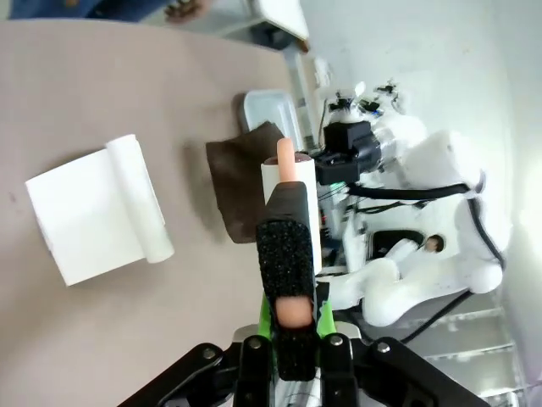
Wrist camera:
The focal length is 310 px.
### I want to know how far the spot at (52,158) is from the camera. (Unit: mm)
235 mm

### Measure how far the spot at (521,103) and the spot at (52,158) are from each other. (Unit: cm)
372.2 cm

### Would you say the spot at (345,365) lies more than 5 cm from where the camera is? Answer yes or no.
yes

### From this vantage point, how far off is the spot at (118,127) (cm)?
31.7 cm

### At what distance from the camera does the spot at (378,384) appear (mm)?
87 mm

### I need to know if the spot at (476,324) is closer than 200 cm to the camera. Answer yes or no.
no

